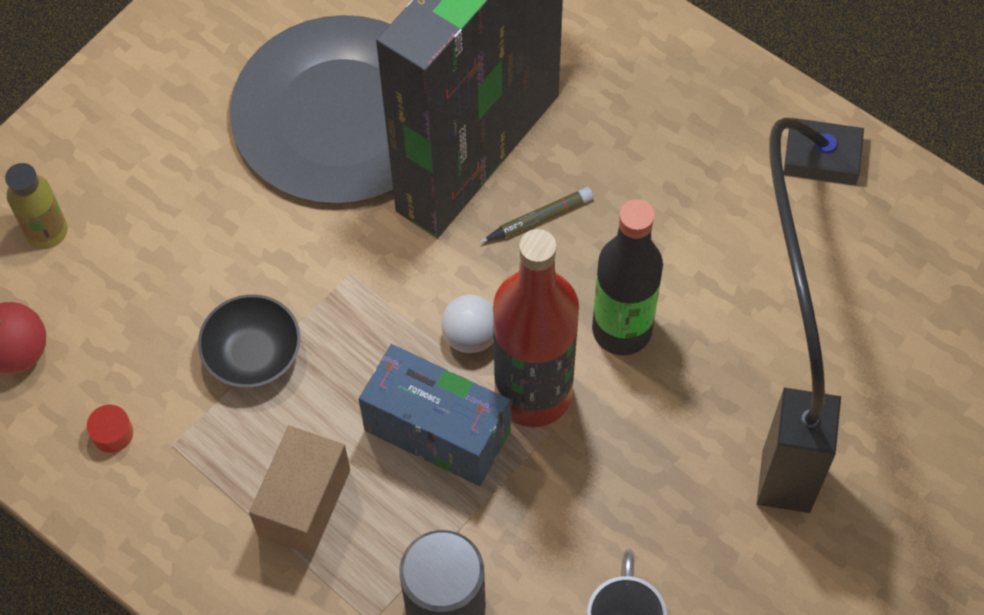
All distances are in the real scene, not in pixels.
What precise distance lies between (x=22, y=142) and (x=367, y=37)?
377 millimetres

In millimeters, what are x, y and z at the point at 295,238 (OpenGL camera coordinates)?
(-199, 70, -1852)

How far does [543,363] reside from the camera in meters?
1.62

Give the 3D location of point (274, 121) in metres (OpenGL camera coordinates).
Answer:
(-0.227, 0.194, -1.908)

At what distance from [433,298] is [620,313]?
0.21 m

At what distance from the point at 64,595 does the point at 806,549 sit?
3.641ft

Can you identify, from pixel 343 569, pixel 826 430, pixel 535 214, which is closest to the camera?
pixel 826 430

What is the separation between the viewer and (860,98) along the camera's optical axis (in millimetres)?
2723

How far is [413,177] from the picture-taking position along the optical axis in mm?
1768

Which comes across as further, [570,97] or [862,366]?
[570,97]

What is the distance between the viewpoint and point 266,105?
6.274 ft

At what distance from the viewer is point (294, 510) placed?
1652mm

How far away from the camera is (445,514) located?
172.0 centimetres

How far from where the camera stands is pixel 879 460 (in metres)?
1.74

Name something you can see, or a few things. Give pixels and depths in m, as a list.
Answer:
- bottle [628,283]: 1.660 m
- plate [316,111]: 1.914 m

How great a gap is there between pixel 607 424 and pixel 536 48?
14.66 inches

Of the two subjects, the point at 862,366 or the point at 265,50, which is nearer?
the point at 862,366

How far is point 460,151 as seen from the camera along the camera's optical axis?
5.778ft
